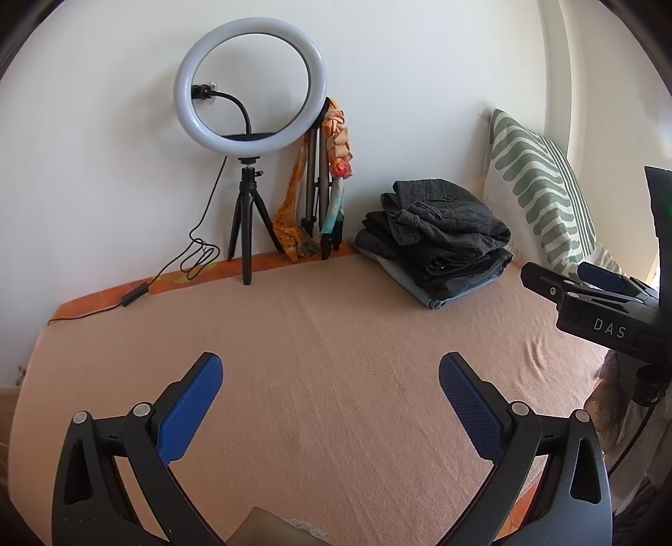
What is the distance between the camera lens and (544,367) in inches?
11.07

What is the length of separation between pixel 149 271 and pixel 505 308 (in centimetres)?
72.4

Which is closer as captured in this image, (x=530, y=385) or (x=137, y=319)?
(x=530, y=385)

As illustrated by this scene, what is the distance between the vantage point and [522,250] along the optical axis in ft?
1.868

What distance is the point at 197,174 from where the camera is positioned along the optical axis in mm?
410

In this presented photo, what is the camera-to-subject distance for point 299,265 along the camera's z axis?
505 millimetres

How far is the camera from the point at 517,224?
1.880ft

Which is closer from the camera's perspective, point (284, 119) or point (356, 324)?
point (356, 324)

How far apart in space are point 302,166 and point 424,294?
31.5 cm

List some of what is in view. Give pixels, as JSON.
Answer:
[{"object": "ring light", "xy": [249, 25]}]

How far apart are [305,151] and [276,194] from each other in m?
0.107

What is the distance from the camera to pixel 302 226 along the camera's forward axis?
0.533 metres

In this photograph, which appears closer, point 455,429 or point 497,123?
point 455,429

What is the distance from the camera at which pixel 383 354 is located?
0.326 metres

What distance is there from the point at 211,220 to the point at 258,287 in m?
0.173

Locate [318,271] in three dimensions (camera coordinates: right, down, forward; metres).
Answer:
(-0.025, -0.014, 0.488)

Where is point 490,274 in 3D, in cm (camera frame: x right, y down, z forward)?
(29.9, -1.0, 42.1)

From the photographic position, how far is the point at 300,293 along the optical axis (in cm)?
43.3
